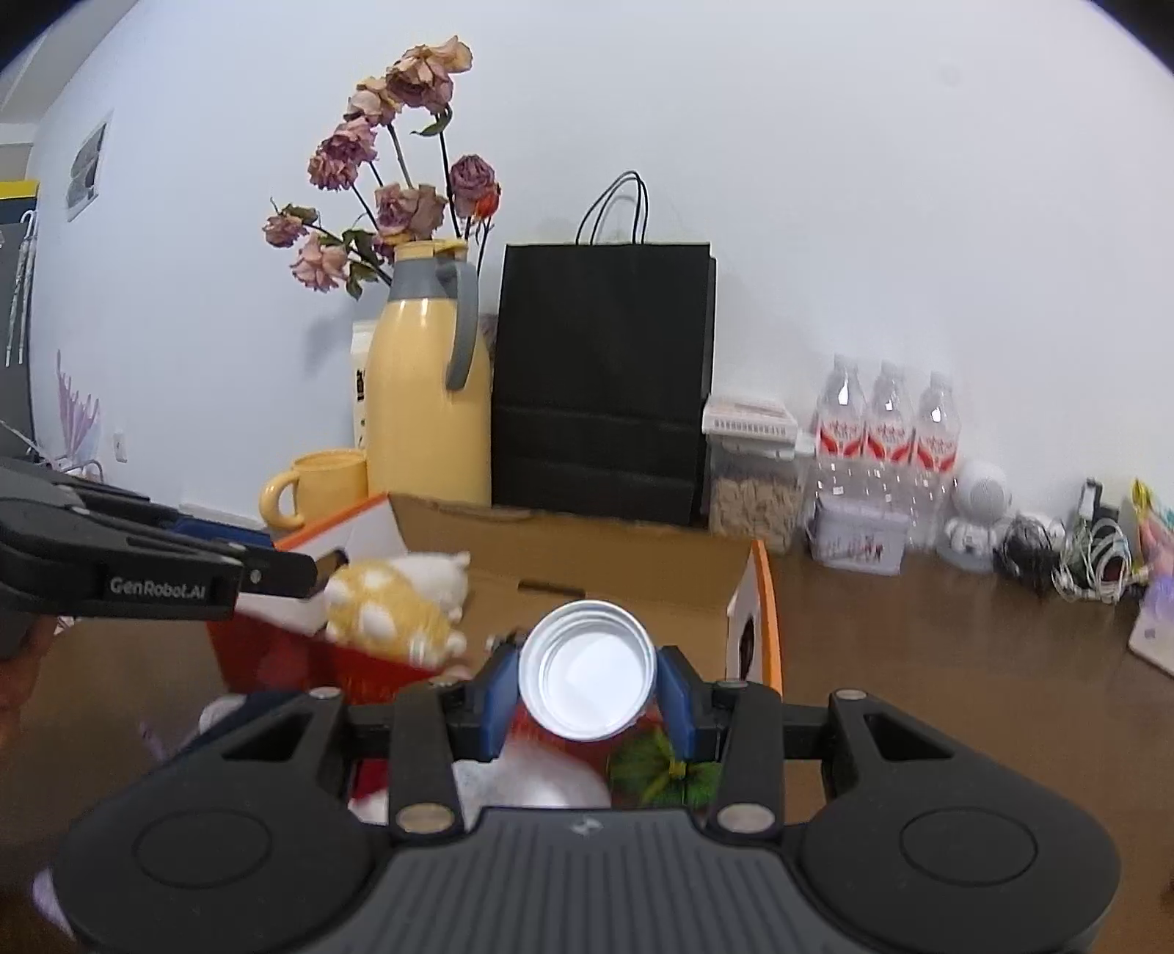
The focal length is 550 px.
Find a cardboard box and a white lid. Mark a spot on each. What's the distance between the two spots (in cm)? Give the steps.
Cardboard box: pixel (698, 591), depth ≈ 43.0 cm
White lid: pixel (588, 657), depth ≈ 14.4 cm
Offset across the image ≈ 9.0 cm
Depth offset = 43.0 - 14.4 = 28.6 cm
Distance = sqrt(offset across the image^2 + depth offset^2) = sqrt(9.0^2 + 28.6^2) = 30.0 cm
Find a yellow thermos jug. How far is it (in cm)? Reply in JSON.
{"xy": [425, 382], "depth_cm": 50.6}
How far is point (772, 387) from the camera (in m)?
0.64
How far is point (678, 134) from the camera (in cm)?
56.6
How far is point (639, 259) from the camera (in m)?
0.54
